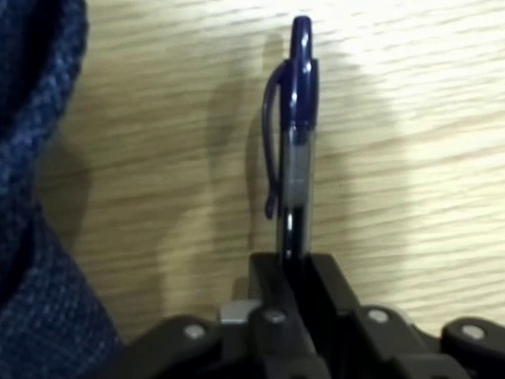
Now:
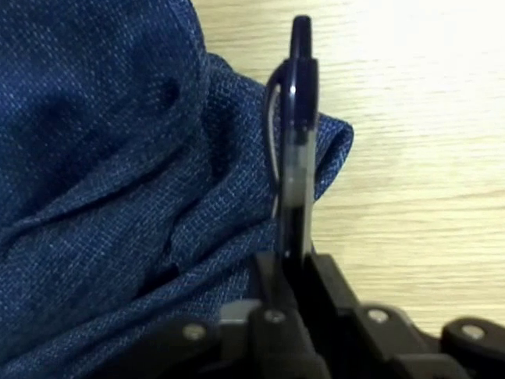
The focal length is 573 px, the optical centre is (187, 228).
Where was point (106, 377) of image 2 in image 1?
on the gripper
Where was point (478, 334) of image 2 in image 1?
on the gripper
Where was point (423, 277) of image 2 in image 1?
hidden
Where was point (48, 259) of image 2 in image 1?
out of view
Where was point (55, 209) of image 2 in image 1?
out of view
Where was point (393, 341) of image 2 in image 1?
on the gripper
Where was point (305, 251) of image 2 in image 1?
on the gripper
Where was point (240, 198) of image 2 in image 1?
out of view
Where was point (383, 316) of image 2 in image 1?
on the gripper
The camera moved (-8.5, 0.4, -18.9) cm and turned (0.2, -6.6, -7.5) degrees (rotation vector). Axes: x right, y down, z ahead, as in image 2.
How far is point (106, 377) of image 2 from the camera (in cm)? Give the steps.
Same point in image 1: it moves with the camera, so can't triangulate
Depth ~ 10.5 cm
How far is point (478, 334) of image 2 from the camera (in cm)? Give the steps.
Same point in image 1: it moves with the camera, so can't triangulate
Depth ~ 11.9 cm
